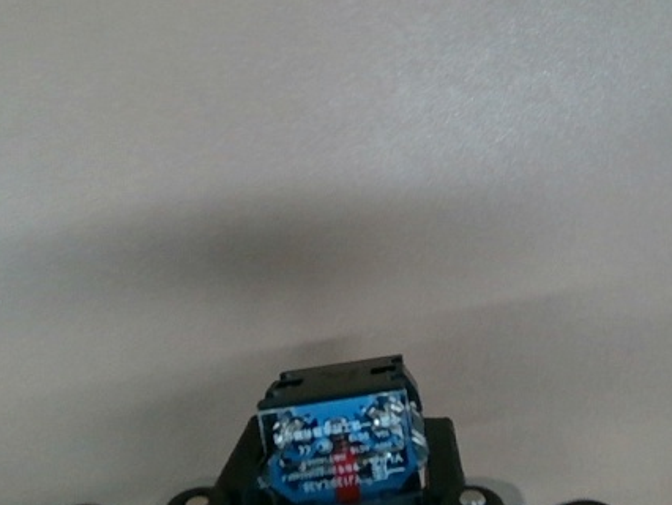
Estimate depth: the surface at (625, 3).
Approx. 18.2cm.
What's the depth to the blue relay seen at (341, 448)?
Approx. 13.6cm.
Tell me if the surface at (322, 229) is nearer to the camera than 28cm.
Yes.
